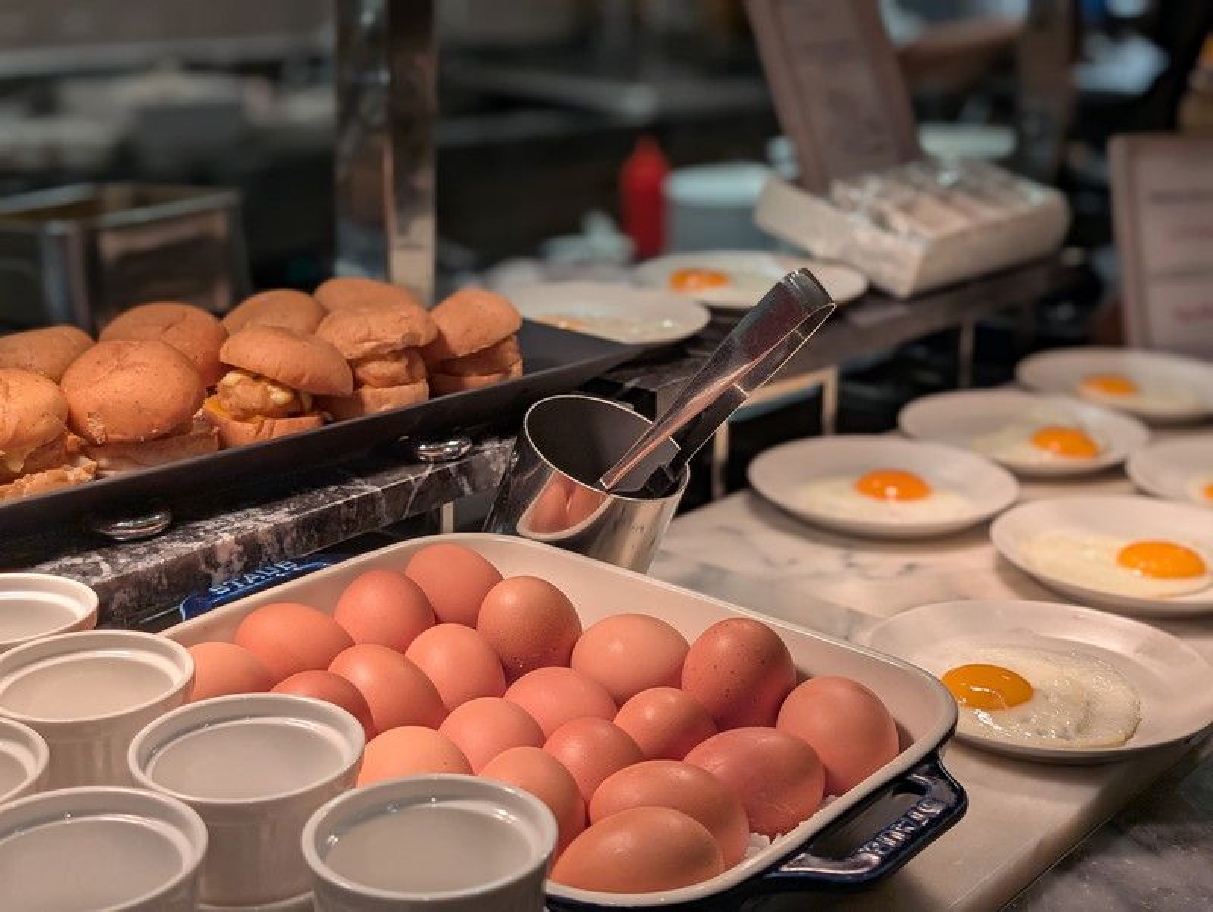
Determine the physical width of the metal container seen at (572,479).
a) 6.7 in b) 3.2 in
b
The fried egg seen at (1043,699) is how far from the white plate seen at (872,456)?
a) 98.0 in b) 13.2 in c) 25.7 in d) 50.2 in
b
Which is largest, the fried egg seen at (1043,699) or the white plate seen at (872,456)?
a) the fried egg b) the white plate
b
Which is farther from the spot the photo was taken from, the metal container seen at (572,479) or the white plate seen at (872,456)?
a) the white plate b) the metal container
a
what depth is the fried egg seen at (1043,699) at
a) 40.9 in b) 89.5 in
a
